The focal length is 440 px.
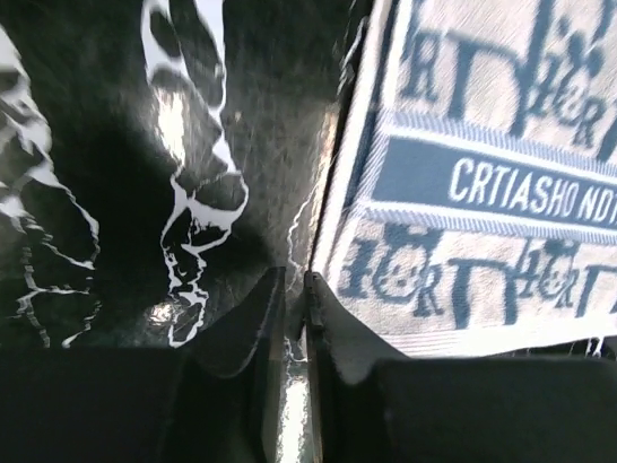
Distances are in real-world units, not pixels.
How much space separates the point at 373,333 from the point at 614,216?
22.8 centimetres

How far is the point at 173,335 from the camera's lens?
0.15 metres

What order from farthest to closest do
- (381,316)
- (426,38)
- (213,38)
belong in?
(381,316) > (426,38) > (213,38)

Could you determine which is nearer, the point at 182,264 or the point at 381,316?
the point at 182,264

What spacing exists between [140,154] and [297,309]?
8.3 cm

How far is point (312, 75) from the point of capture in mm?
146

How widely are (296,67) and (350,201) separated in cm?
5.2

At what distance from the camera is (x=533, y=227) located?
218 mm

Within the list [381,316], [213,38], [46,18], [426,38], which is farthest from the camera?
[381,316]

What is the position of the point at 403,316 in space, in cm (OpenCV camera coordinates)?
(4.1, 3.7, 19.2)

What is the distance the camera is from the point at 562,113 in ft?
0.66

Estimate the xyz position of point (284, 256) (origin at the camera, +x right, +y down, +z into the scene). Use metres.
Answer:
(-0.009, 0.009, 0.163)

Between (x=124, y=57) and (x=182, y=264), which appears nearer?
(x=124, y=57)

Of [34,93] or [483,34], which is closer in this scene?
[34,93]

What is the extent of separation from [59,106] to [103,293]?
57 mm

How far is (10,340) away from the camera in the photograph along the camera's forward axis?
0.13 meters

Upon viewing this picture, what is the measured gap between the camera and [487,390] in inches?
1.31

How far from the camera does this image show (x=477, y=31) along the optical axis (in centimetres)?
16.6

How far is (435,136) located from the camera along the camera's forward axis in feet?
0.56

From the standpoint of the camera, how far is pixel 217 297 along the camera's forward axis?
0.509 feet

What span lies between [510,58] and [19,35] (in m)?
0.17

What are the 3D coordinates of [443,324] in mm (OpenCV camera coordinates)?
(62, 43, 205)

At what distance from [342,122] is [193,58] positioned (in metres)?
0.06
